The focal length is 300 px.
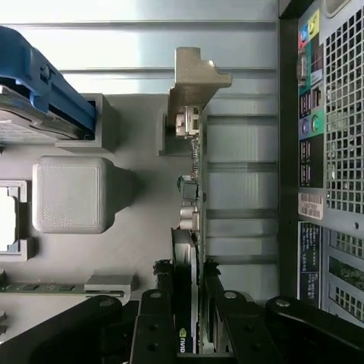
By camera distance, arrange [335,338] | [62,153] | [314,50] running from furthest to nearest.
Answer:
[62,153] → [314,50] → [335,338]

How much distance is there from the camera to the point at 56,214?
106mm

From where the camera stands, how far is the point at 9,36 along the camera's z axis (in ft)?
0.305

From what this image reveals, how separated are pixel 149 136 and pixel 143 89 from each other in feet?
0.138

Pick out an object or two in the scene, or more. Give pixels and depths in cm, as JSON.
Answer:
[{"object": "raised gray block", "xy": [71, 193], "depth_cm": 10.6}, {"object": "gpu", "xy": [187, 288], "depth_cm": 13.7}]

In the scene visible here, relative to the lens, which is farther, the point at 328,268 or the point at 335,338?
the point at 328,268

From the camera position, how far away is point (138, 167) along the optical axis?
0.248 m

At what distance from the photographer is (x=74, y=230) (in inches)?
4.25

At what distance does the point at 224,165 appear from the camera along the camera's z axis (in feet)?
0.838

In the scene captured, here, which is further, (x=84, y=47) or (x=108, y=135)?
(x=84, y=47)

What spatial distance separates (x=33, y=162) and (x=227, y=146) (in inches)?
6.43

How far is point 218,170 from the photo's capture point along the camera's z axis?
25.6 cm

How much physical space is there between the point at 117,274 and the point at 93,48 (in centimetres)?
19.3

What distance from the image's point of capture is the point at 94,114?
206mm

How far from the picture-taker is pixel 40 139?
0.205 m

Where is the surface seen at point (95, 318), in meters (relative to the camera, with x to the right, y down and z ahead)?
(-0.027, 0.042, 0.090)

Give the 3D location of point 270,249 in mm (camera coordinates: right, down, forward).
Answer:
(75, 57, 257)

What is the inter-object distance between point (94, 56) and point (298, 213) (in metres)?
0.214
